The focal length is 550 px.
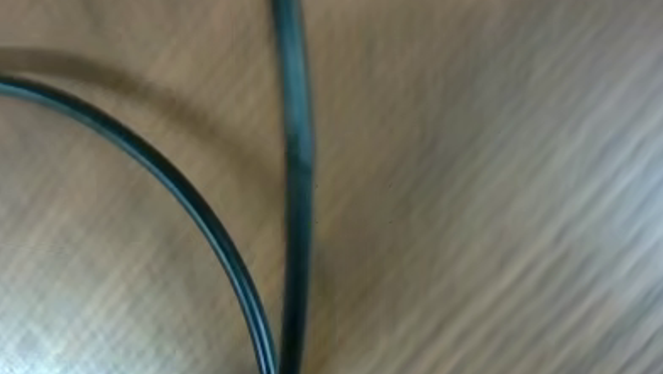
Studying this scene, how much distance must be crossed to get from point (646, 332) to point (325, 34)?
0.080 metres

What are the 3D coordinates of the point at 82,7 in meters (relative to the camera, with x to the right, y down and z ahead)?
(-0.043, -0.031, 0.092)

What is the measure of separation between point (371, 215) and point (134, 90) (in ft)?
0.155

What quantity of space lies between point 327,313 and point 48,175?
0.184ft

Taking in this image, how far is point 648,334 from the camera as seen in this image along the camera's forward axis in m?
0.106

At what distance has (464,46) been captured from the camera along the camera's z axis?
0.325 feet

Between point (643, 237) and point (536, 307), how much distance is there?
0.074 ft

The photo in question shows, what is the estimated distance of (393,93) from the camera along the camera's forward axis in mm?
98

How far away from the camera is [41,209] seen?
0.308ft

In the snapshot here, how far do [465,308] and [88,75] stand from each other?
0.079 m

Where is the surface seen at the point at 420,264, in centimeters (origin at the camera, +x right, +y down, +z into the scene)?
(1.6, 1.4, 10.1)

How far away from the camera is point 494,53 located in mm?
100

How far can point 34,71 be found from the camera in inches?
3.63

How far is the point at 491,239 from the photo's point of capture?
102 millimetres

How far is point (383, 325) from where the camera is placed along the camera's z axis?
3.97 inches

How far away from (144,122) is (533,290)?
0.076 m

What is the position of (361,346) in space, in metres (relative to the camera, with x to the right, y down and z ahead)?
(0.005, 0.029, 0.101)

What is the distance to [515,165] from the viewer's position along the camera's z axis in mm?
101
